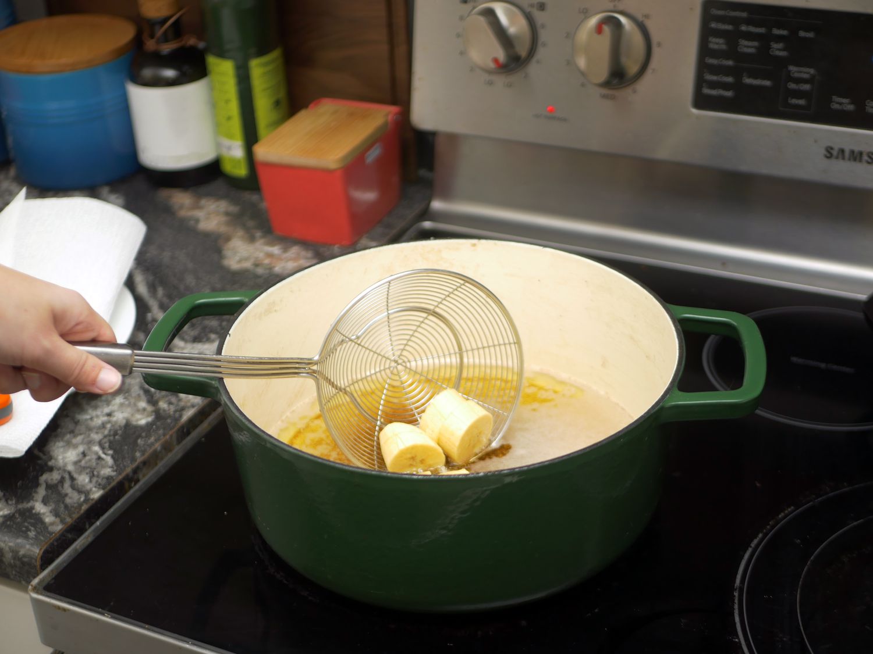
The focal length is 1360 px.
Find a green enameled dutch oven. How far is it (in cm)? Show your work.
Location: (464, 510)
Edge pixels: (149, 383), (756, 401)
Span in the image = sqrt((756 - 149)^2 + (401 - 383)^2) = 607 px
Real span: about 32.1 cm
Distance from the camera = focal length * real span / span in the image = 1360 * 32.1 / 607 = 71.9 cm
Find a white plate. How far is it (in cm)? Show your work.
Location: (123, 315)
Edge pixels: (121, 342), (126, 286)
Span in the image = sqrt((126 - 121)^2 + (342 - 286)^2) = 56 px
Real span: about 3.9 cm
Distance from the camera = focal length * real span / span in the image = 1360 * 3.9 / 56 = 94.7 cm
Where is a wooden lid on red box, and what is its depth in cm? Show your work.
Location: (323, 137)
Edge pixels: (253, 154), (387, 120)
Span in the image = sqrt((387 - 253)^2 + (154 - 120)^2) = 138 px
Real span: about 10.4 cm
Distance from the camera = focal length * real span / span in the image = 1360 * 10.4 / 138 = 102.5 cm
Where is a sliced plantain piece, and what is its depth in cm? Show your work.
Location: (457, 425)
Edge pixels: (430, 400), (483, 449)
Span in the image = sqrt((483 - 430)^2 + (449 - 400)^2) = 72 px
Real span: about 4.2 cm
Distance from the camera = focal length * real span / span in the image = 1360 * 4.2 / 72 = 79.3 cm
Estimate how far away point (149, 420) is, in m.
0.850
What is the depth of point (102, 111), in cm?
110.6
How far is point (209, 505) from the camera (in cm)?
80.3
